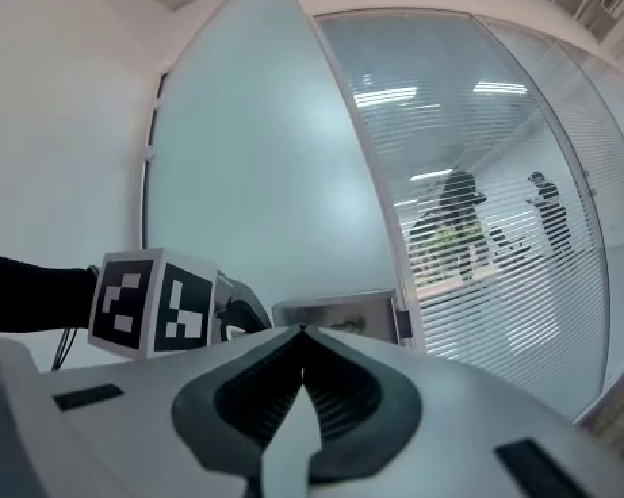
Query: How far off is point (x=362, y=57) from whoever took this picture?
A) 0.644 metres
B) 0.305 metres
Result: A) 0.644 metres
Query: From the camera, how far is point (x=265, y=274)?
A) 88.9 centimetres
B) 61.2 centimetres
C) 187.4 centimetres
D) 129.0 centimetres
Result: B) 61.2 centimetres
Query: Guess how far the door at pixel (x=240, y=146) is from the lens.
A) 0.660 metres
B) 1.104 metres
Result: A) 0.660 metres
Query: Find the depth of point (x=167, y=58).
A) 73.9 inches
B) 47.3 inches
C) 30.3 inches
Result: C) 30.3 inches
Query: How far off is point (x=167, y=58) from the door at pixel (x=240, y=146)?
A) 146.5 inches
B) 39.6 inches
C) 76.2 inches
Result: B) 39.6 inches
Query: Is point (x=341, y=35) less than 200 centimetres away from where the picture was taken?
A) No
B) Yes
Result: B) Yes
